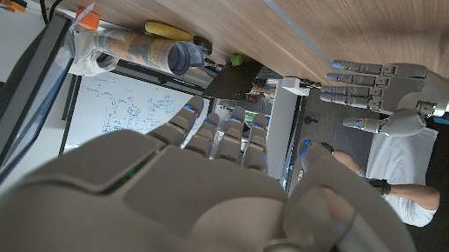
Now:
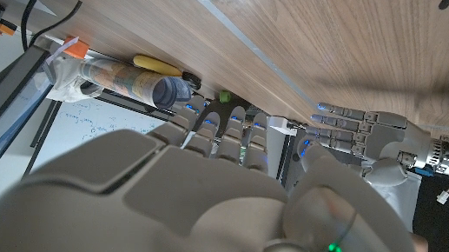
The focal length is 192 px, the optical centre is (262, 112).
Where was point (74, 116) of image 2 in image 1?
[94, 90]
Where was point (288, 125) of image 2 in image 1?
[301, 85]
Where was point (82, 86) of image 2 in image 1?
[98, 59]
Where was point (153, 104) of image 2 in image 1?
[169, 71]
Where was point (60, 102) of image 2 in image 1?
[80, 77]
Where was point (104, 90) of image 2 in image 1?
[119, 63]
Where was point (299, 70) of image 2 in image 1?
[313, 21]
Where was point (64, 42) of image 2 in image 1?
[77, 13]
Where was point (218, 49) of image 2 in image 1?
[230, 4]
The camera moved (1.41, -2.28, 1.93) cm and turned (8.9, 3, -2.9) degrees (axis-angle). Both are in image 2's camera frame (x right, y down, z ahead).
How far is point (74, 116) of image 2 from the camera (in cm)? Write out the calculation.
Match in image 1: (94, 90)
Lens distortion: small
Corrected for the turn = (94, 90) rotated by (-8.9, -3, 2.9) degrees = (78, 111)
Disparity in y = 111 - 116 = -5 px, too small to triangulate
Depth: about 141.9 cm
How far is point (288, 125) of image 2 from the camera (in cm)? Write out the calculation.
Match in image 1: (301, 85)
Lens distortion: small
Corrected for the turn = (301, 85) rotated by (-8.9, -3, 2.9) degrees = (291, 117)
Disparity in y = 117 - 125 = -8 px, too small to triangulate
Depth: about 82.6 cm
